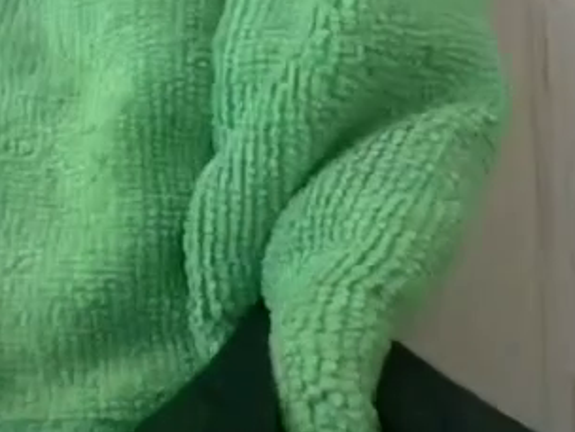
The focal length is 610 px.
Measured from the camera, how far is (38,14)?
5.59 inches

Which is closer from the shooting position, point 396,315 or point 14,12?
point 396,315

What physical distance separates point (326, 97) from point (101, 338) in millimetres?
61

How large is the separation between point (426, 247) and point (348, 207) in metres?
0.01

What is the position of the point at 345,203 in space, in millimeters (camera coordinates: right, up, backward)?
(10, 2, -104)

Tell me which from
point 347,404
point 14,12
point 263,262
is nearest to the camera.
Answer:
point 347,404

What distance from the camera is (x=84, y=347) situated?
11.3 cm

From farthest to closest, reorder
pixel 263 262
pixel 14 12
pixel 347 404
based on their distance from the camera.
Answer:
pixel 14 12, pixel 263 262, pixel 347 404

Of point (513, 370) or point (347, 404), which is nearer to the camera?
point (347, 404)

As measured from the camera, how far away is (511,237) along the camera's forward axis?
0.430 feet

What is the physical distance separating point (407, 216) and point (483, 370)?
3.9 cm

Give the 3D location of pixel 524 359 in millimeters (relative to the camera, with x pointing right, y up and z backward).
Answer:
(46, -28, -121)

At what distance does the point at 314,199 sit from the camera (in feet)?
0.35

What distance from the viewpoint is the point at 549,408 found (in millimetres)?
118

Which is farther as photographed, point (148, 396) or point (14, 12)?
point (14, 12)

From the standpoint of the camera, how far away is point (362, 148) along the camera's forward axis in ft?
0.36

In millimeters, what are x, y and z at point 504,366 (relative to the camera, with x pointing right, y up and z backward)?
(42, -29, -120)

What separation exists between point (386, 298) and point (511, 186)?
0.06 meters

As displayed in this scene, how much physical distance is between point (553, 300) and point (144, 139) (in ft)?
0.29

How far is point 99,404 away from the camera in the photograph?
4.26 inches

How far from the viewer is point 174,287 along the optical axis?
0.12 metres

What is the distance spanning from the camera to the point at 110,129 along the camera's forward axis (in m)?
0.13

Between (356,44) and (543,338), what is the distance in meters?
0.07
